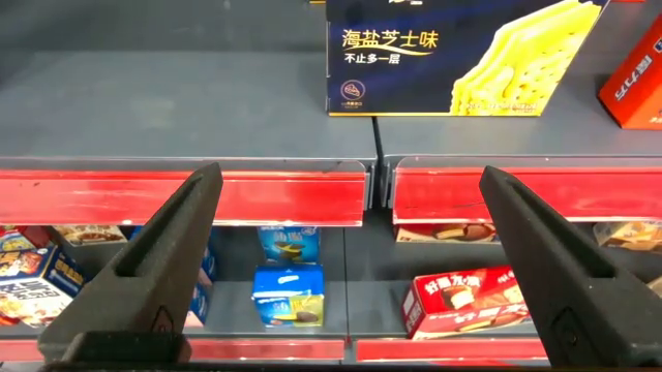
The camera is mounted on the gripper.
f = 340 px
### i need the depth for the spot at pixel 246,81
Approximately 28.8 cm.

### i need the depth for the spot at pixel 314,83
Approximately 28.7 cm.

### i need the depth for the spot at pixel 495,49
Approximately 21.3 cm.

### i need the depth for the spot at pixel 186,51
Approximately 31.9 cm.

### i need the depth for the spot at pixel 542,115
Approximately 25.6 cm.

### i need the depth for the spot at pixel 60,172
Approximately 22.6 cm.

